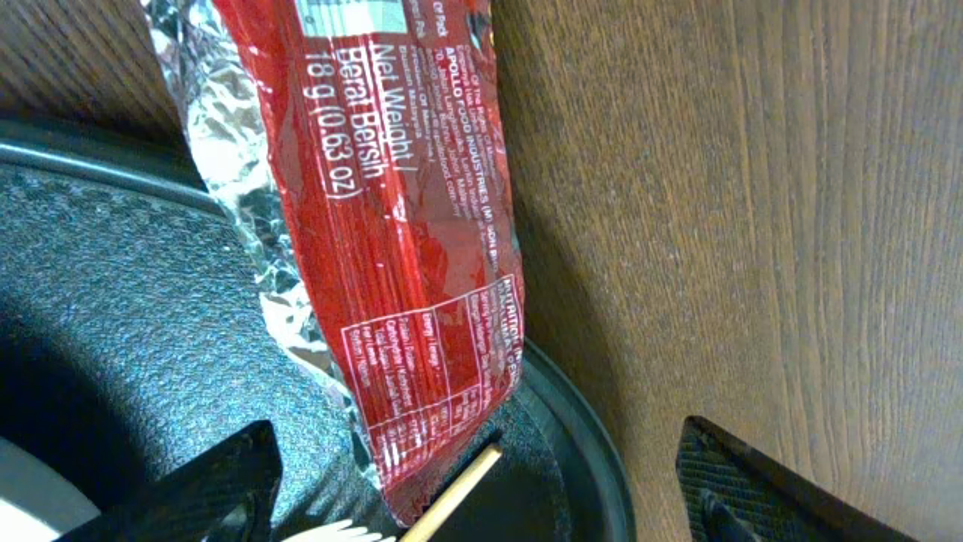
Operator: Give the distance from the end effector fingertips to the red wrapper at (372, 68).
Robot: It measures 7.0cm.
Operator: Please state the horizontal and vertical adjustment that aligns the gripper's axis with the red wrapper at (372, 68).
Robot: It's 1.7cm to the left and 6.7cm up in the gripper's frame.
